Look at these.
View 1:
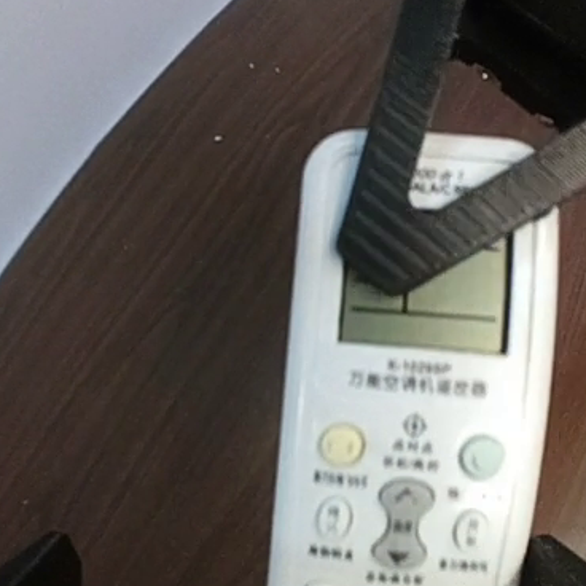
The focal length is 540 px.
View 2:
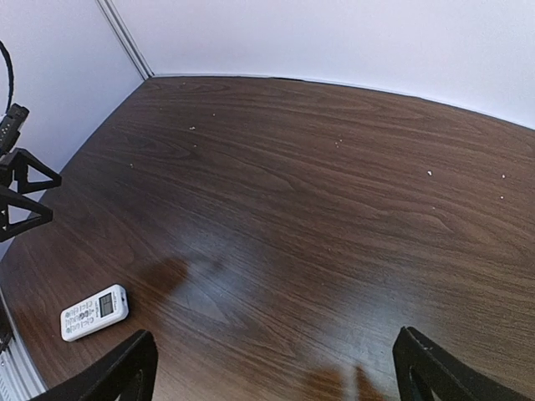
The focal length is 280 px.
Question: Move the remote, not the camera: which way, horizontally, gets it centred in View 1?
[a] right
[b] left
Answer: b

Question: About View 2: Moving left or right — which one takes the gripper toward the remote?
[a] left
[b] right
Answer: a

